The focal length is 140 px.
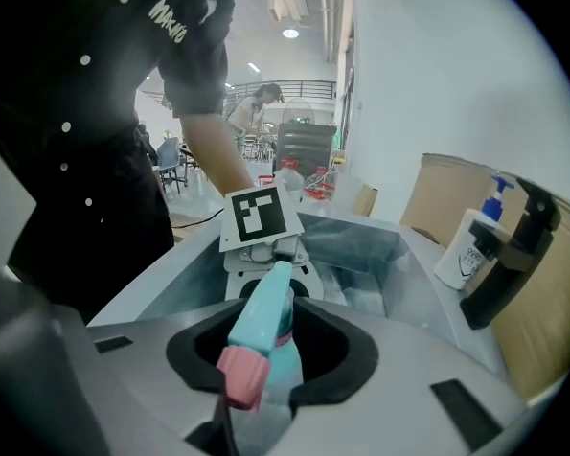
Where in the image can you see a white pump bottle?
(468, 241)

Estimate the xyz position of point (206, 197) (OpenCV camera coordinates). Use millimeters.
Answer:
(-1139, -439, 1917)

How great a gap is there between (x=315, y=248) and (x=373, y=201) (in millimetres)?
741

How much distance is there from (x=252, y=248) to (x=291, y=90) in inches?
251.50

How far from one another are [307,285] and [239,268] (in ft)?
0.284

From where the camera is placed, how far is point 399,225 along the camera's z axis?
0.325 meters

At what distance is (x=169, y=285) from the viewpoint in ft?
0.449

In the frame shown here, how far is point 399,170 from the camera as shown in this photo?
56.9cm

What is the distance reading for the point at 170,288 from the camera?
0.454 feet

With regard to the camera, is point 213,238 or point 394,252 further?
point 394,252

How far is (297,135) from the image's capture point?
45.07 inches

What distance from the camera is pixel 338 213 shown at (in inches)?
13.64

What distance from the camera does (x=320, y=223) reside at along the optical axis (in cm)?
33.4

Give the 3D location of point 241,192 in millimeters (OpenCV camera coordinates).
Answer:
(-49, -41, 157)

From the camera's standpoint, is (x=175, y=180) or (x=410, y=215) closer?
(x=410, y=215)

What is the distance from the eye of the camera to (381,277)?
0.322 meters

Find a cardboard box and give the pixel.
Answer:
[554,310]

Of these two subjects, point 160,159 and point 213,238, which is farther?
point 160,159

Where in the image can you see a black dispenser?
[507,252]

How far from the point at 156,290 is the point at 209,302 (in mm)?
115
